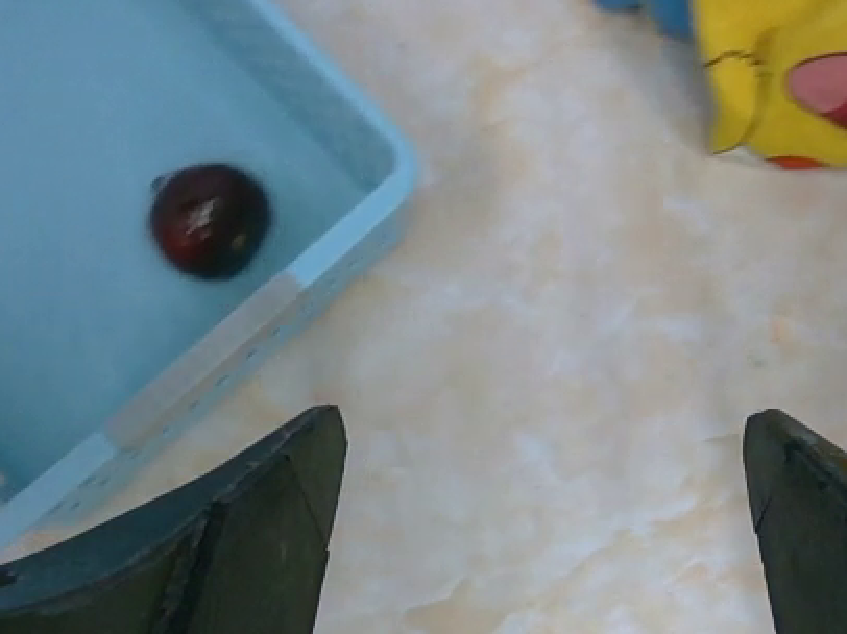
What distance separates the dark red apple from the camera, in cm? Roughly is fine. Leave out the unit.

33

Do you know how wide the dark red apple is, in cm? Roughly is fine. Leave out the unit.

5

